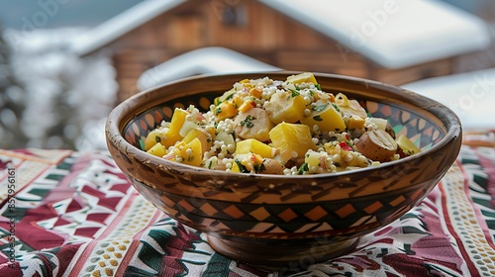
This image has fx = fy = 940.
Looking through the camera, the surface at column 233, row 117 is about 804 mm away.
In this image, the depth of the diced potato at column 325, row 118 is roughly 768 mm.
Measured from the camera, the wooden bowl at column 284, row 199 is 674 mm away.
